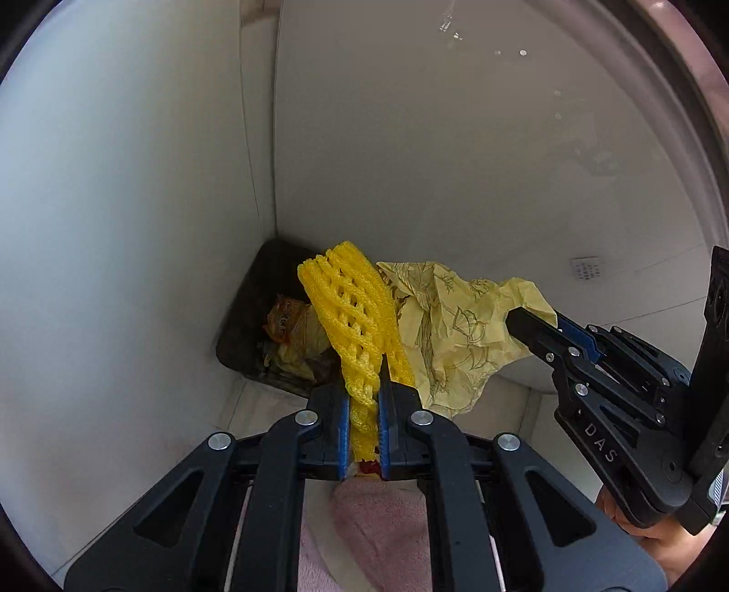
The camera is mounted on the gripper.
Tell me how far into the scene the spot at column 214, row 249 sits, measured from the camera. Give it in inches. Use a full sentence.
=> Looking through the camera, the spot at column 214, row 249 is about 9.1 in away.
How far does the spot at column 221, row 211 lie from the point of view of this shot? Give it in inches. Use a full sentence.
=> The spot at column 221, row 211 appears at a camera distance of 8.3 in.
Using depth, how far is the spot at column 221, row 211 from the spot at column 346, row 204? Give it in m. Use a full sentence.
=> The straight-line distance between the spot at column 221, row 211 and the spot at column 346, row 204 is 0.128 m.
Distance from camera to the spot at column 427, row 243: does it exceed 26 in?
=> no
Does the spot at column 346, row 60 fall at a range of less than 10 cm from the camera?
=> no
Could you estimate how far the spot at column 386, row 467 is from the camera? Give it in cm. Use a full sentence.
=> The spot at column 386, row 467 has a depth from the camera of 6.4 cm.
